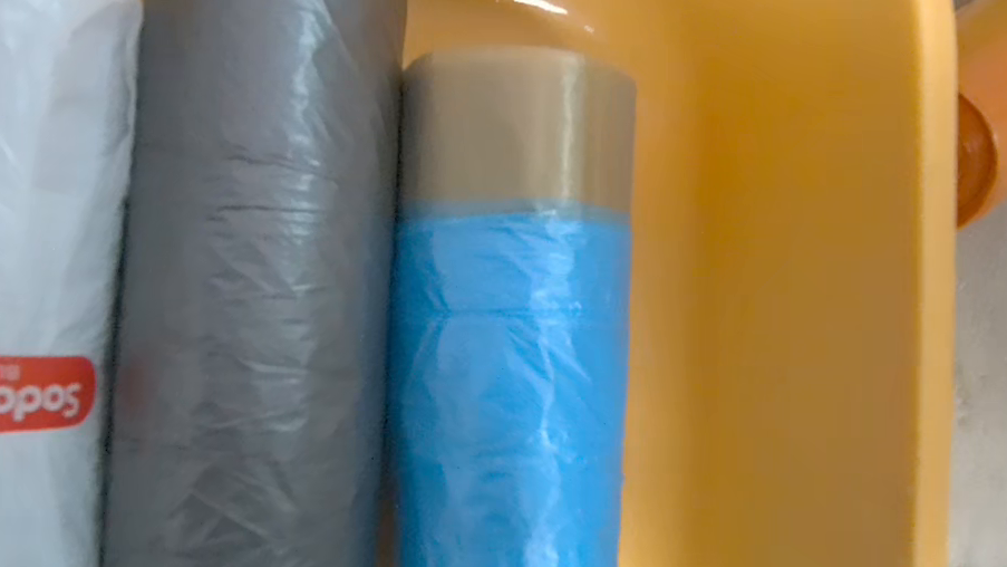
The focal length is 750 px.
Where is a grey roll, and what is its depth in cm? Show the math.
Location: (247, 425)
Opposite edges: (113, 420), (381, 440)
Apparent size = √((381 − 113)² + (440 − 420)²) = 269 px
Actual size ≈ 4.2 cm
Depth = focal length × actual size ÷ apparent size = 750 × 4.2 ÷ 269 = 11.7 cm
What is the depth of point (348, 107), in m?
0.124
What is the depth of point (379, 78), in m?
0.130
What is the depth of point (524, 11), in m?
0.168
